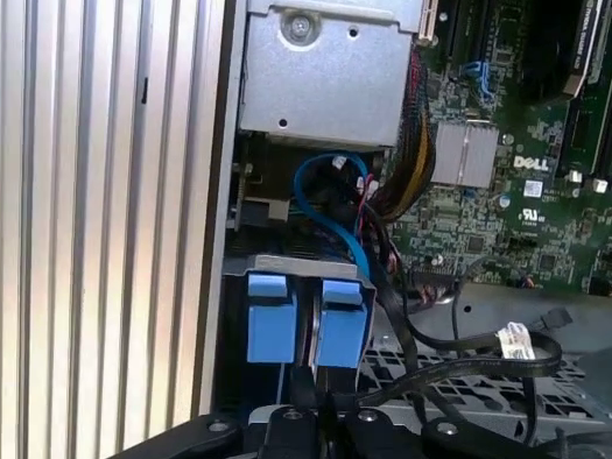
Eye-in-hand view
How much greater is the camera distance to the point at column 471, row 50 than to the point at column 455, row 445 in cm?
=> 22.2 centimeters.
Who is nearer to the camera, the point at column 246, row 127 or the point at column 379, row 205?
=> The point at column 246, row 127.
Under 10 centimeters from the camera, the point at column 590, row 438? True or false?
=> False.
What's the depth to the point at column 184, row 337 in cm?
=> 36.1 centimeters.
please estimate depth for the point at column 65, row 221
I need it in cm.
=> 33.8 centimeters.
